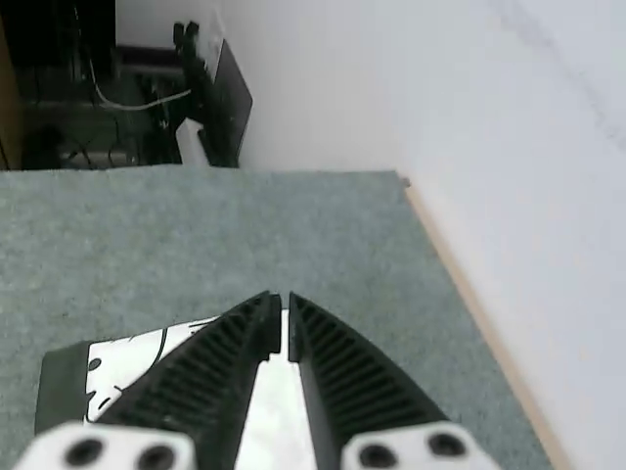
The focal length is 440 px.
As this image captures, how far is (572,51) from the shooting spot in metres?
0.37

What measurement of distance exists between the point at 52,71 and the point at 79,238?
151.7 centimetres

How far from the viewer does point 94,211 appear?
16.92 inches

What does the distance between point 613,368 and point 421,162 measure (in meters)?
0.30

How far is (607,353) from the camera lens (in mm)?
379

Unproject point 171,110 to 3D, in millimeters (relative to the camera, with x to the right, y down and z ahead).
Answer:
(-469, -414, 1537)

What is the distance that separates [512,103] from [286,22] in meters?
0.56

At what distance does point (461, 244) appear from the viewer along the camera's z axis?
20.27 inches

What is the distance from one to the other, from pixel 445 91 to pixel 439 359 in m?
0.29

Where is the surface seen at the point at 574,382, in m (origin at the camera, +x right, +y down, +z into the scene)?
(0.245, 0.140, 0.409)

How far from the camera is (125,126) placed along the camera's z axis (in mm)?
1556

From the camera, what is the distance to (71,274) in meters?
0.39

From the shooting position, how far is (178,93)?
1.63 m

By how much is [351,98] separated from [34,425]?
0.57 m

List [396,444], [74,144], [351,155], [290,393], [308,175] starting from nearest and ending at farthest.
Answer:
1. [396,444]
2. [290,393]
3. [308,175]
4. [351,155]
5. [74,144]

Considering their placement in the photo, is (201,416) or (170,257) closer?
(201,416)

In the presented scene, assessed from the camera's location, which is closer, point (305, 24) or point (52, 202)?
point (52, 202)

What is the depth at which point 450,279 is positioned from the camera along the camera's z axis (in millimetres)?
498

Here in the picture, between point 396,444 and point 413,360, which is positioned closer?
point 396,444

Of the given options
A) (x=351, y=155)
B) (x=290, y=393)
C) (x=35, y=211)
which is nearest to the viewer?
(x=290, y=393)

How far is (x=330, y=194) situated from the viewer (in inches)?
20.61

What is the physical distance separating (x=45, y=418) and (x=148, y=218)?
194 mm

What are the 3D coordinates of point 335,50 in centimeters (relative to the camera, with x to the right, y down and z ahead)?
(4.4, -28.6, 71.0)
